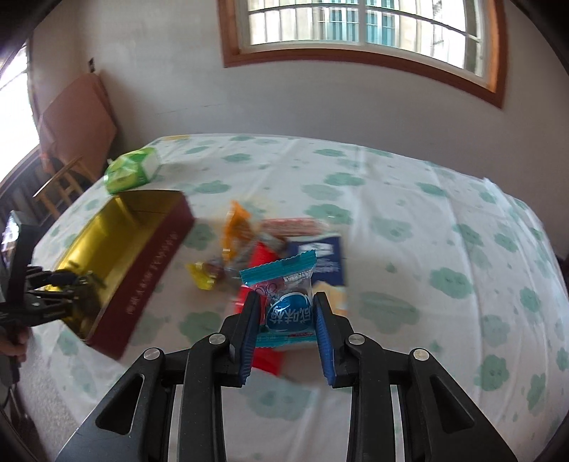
Estimate the distance from the camera to the cloud-print worktop near (x=427, y=227).
=> Approximately 27.8 centimeters
How far does the cloud-print worktop near (x=427, y=227) sit from the spot at pixel (x=414, y=215)?
=> Approximately 3.0 centimeters
If I'm looking through this camera, how far away is the spot at pixel (x=196, y=285)?
=> Approximately 23.4 centimeters
whether the spot at pixel (x=386, y=332) is farther from the viewer than the spot at pixel (x=414, y=215)
Yes or no?
=> No
Which one's further back, the spot at pixel (x=140, y=385) or the spot at pixel (x=230, y=280)?
=> The spot at pixel (x=230, y=280)
Work out how far the spot at pixel (x=235, y=230) is from the spot at pixel (x=158, y=257).
=> Approximately 10.3 centimeters
Can you tell how far the spot at pixel (x=158, y=257) is from the camera?
=> Approximately 23.1 centimeters
what's the real distance the spot at pixel (x=140, y=385) to the spot at pixel (x=196, y=285)
=> Approximately 19.3 centimeters
